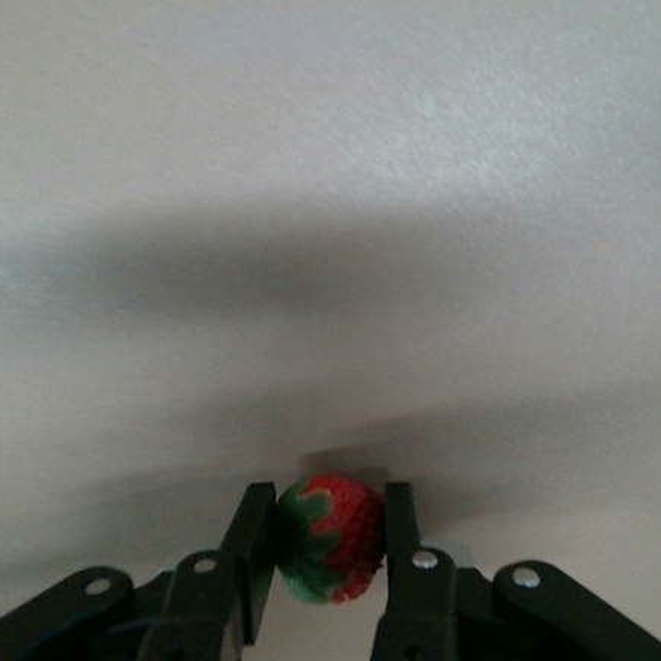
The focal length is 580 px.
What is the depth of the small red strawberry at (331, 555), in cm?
13.8
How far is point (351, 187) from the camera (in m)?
0.155
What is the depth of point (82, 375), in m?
0.163
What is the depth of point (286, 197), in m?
0.155
